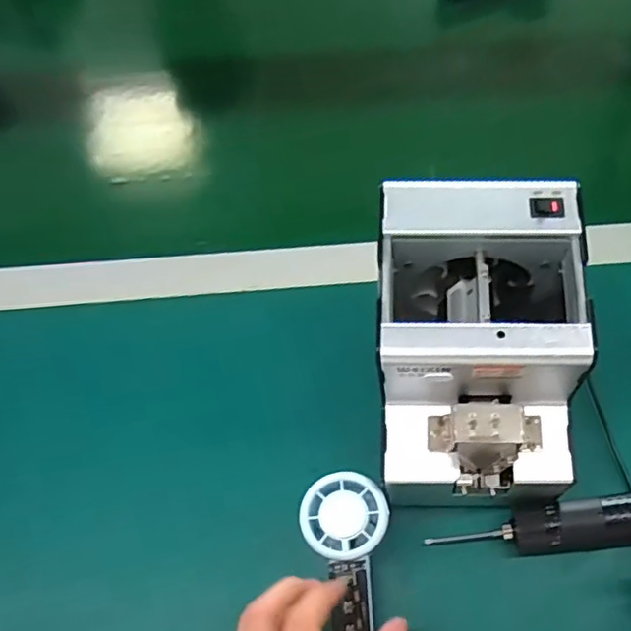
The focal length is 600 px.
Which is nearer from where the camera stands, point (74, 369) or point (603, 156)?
point (74, 369)

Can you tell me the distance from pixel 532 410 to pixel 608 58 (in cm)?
58.9

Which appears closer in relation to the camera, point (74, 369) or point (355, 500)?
point (355, 500)

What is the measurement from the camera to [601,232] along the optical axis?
1.870 ft

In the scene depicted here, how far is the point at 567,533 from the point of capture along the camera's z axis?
14.56 inches

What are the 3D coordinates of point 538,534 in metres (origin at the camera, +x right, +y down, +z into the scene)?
(0.155, 0.151, 0.375)

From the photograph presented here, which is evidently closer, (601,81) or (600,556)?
(600,556)

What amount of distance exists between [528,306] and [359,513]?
0.636 ft

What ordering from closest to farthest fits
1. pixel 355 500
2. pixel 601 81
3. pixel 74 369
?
1. pixel 355 500
2. pixel 74 369
3. pixel 601 81

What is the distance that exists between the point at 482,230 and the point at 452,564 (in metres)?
0.239

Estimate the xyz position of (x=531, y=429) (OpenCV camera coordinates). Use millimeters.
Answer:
(140, 73, 362)

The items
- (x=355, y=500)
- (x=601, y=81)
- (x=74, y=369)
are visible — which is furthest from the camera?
(x=601, y=81)

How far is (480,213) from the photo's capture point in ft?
1.236

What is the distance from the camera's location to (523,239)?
370mm

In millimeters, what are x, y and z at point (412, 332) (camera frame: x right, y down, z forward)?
(57, 11, 344)

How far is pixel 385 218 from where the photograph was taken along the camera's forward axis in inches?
14.95

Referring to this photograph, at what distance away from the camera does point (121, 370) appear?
0.613 meters

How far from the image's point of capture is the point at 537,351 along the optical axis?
326 mm

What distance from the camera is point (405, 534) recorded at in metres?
0.420

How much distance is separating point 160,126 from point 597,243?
861 millimetres

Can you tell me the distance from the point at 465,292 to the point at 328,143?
2.408ft

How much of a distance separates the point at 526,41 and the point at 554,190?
1.634 ft

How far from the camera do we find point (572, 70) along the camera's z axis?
78.5 cm
